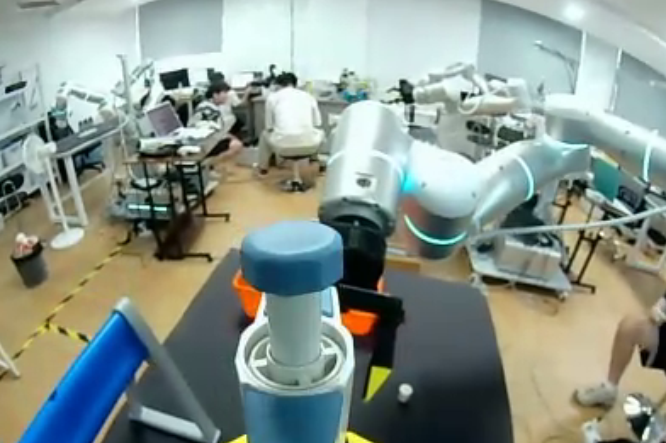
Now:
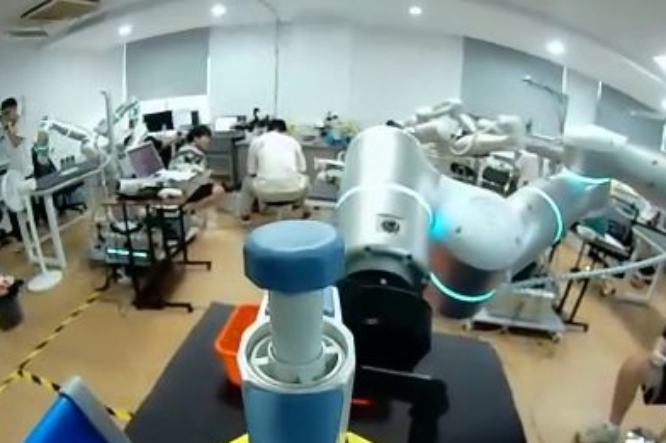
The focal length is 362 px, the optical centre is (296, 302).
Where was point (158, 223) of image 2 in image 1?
[178, 178]
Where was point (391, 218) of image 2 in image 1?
[365, 176]
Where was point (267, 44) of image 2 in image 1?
[282, 3]
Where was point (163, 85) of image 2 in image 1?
[179, 44]
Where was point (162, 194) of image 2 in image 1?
[181, 151]
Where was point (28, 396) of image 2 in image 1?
[54, 347]
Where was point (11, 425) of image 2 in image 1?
[38, 376]
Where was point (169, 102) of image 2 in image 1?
[184, 60]
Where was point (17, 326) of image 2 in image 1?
[42, 283]
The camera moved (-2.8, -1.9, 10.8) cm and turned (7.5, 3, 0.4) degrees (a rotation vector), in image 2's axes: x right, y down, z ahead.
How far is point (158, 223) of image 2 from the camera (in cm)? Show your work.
In image 1: (178, 178)
Lens distortion: too large to triangulate
Estimated depth ≈ 266.0 cm
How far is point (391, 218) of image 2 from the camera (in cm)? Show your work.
In image 1: (365, 176)
Lens distortion: too large to triangulate
Estimated depth ≈ 30.3 cm
